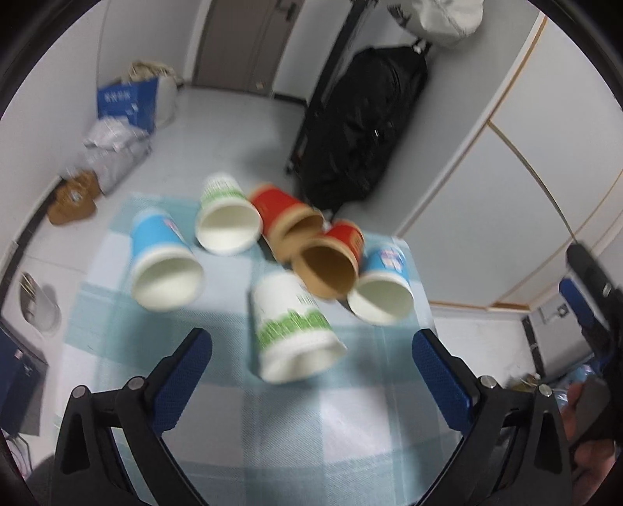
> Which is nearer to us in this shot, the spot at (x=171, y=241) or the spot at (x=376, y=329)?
the spot at (x=171, y=241)
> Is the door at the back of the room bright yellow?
No, it's greyish brown.
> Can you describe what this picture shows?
Several paper cups lie on their sides on a checked cloth, with a black two-fingered gripper in front and a room with a door, bags and shoes behind.
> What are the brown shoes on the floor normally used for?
They are worn to protect the feet when walking.
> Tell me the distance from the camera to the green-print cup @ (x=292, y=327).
16.7 cm
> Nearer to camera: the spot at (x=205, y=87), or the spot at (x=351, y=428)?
the spot at (x=351, y=428)
